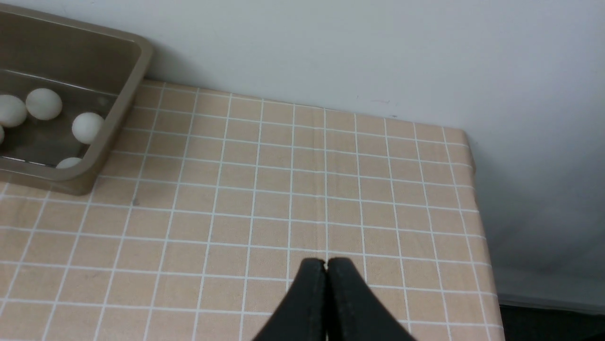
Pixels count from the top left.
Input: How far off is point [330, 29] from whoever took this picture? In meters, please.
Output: 0.545 m
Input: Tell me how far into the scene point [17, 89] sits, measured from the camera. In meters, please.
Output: 0.578 m
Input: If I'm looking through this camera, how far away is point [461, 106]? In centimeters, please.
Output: 64.7 cm
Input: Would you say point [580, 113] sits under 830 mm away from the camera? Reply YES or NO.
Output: YES
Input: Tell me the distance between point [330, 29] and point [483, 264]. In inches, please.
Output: 14.2 in
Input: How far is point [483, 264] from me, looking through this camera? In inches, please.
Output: 21.9 in
